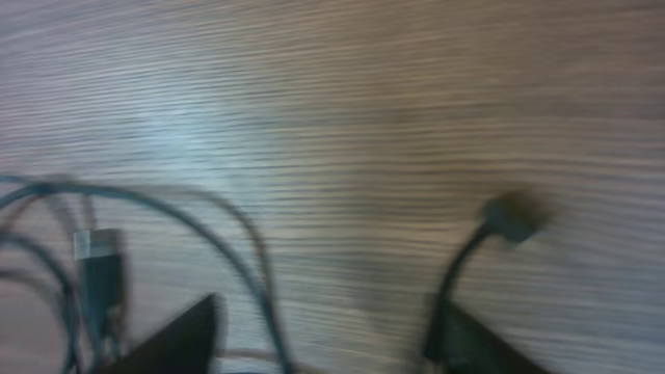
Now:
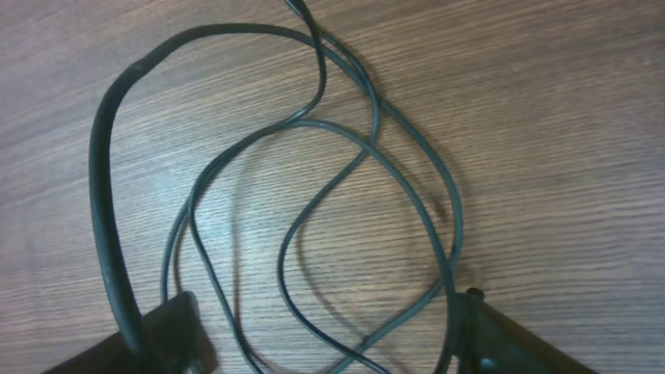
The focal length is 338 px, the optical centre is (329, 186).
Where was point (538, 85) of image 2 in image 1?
out of view
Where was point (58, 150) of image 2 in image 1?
out of view
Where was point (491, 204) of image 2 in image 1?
[341, 136]
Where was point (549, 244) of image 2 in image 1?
[395, 194]
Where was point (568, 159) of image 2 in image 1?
[438, 90]
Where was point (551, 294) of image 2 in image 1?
[386, 253]
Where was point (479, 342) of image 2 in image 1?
on the gripper
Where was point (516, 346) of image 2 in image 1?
on the gripper
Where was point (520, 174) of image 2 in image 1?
[379, 102]
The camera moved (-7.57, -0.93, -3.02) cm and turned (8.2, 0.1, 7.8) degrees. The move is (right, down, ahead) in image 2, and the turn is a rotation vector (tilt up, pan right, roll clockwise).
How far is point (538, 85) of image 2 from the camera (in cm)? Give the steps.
In image 1: out of view, so can't triangulate
Depth ~ 16.0 cm
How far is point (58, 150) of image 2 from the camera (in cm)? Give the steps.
In image 1: out of view, so can't triangulate
Depth ~ 24.8 cm
